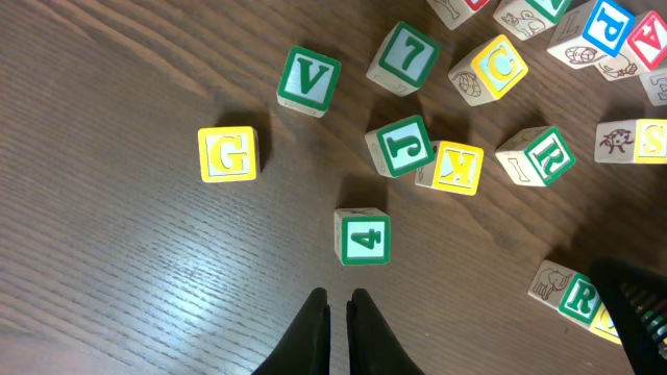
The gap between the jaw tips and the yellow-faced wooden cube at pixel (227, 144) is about 0.124 metres.
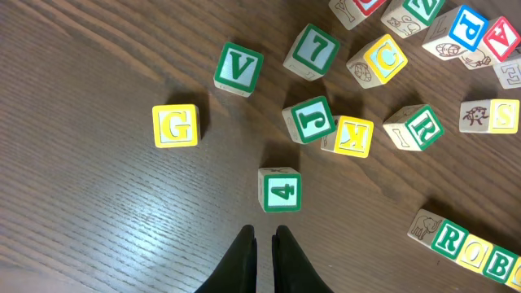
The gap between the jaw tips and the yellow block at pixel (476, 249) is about 0.251 metres.
